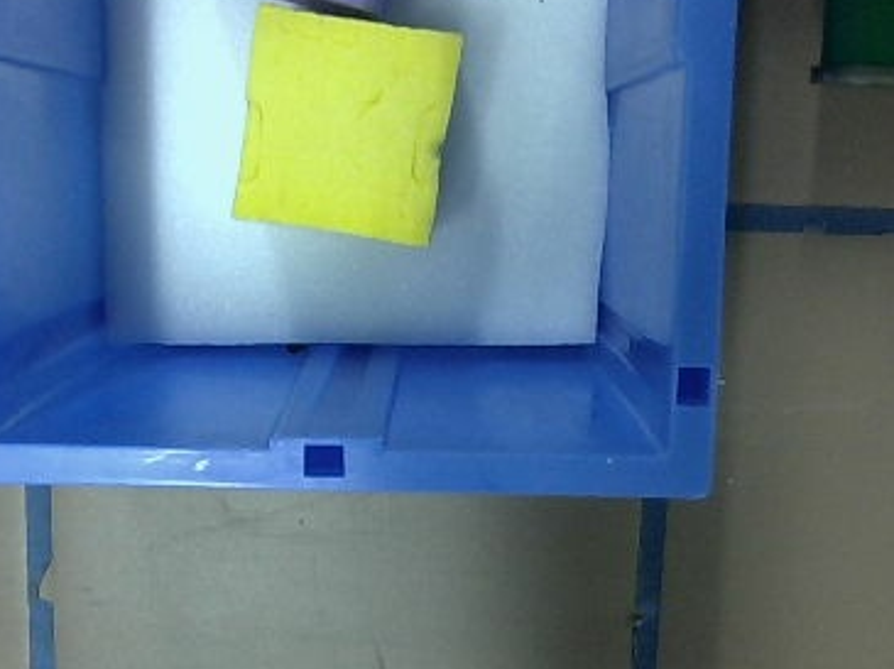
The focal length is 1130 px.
Prompt: How much jaw opening does the yellow foam block require in centimeters?
Response: 5.6 cm.

Prompt: Depth of the yellow foam block from the viewer in centimeters?
Response: 32.5 cm.

